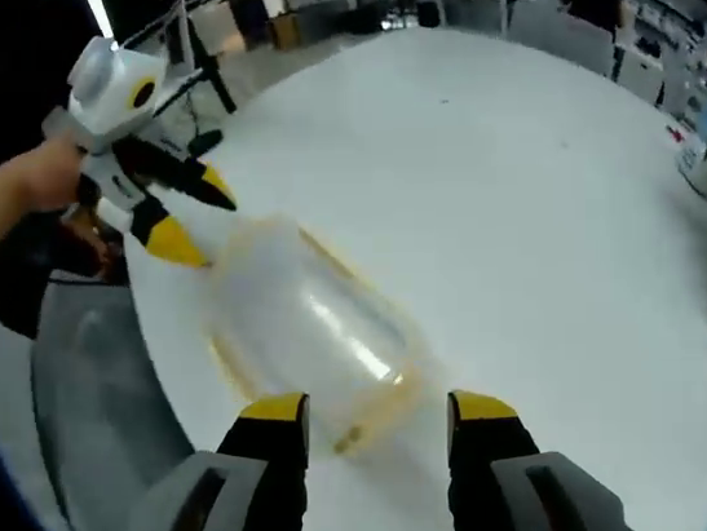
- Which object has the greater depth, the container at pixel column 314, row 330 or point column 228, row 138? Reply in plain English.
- Point column 228, row 138, it's more distant.
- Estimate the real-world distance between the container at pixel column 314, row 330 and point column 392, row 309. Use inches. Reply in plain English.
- Around 2.9 inches.
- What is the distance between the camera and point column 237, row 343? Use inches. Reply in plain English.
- Somewhere near 10.2 inches.
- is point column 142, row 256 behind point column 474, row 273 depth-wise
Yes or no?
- Yes.
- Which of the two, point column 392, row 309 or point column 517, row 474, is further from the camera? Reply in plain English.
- Point column 392, row 309 is the farther one.
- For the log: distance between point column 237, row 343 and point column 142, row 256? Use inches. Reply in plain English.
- Best guess: 12.1 inches.
